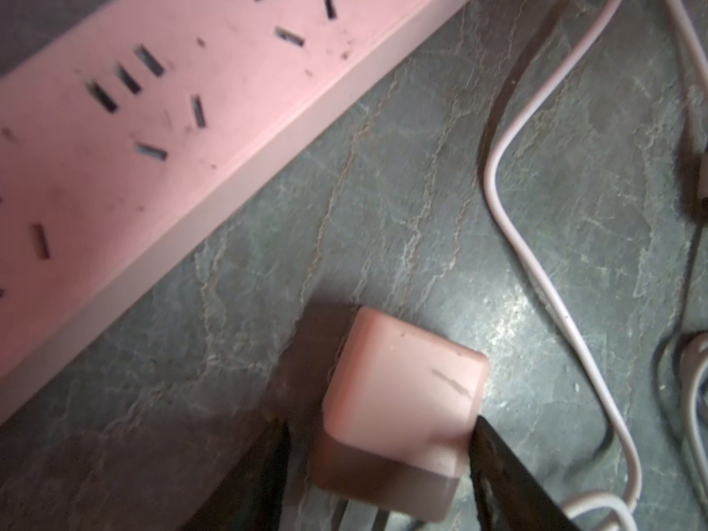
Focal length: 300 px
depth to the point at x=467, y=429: 8.0 cm.
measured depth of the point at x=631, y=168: 11.8 cm.
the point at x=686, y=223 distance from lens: 12.1 cm.
